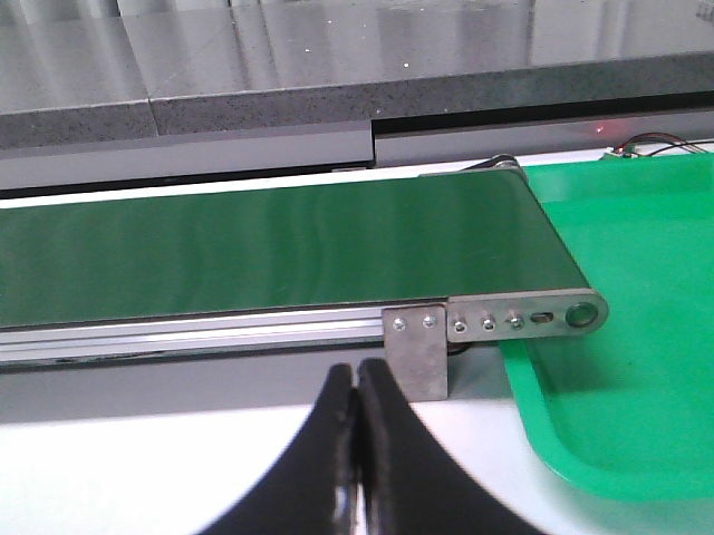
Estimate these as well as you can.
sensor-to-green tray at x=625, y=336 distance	35 centimeters
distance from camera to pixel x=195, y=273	33 centimeters
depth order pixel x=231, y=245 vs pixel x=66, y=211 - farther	Pixel x=66, y=211
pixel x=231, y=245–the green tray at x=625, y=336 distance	25 centimeters
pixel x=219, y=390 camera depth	34 centimeters
